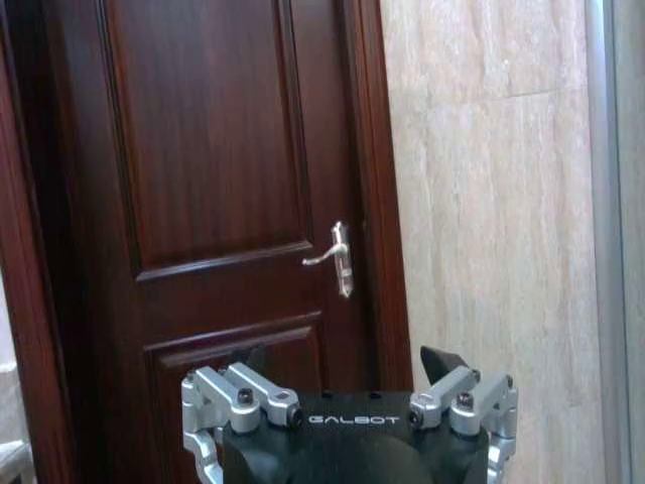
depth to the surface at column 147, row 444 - 83.3 centimetres
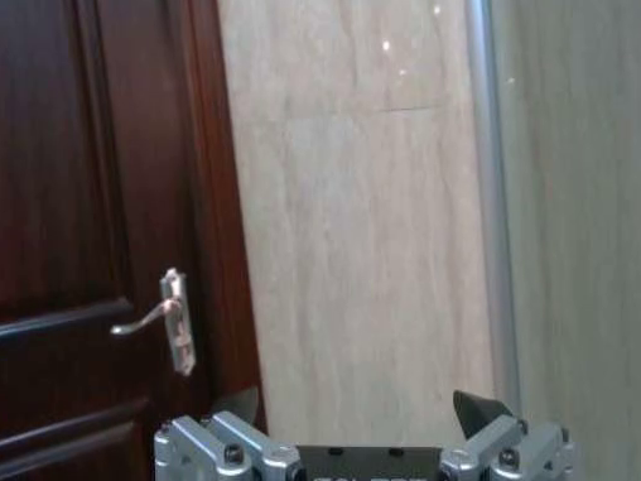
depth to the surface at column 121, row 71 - 75.0 centimetres
